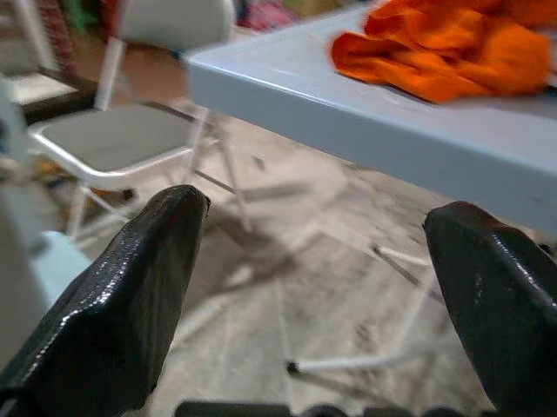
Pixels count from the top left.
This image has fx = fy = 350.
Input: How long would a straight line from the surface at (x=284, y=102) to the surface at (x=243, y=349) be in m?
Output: approx. 0.744 meters
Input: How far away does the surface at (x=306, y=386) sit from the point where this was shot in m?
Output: approx. 0.812 meters
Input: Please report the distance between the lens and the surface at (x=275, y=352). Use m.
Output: approx. 0.870 meters
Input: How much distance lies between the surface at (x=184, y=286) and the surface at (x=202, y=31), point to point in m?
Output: approx. 0.829 meters
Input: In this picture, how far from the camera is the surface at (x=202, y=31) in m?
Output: approx. 0.795 meters
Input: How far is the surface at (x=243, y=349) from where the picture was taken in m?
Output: approx. 0.873 meters
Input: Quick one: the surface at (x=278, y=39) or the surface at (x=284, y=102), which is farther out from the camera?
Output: the surface at (x=278, y=39)
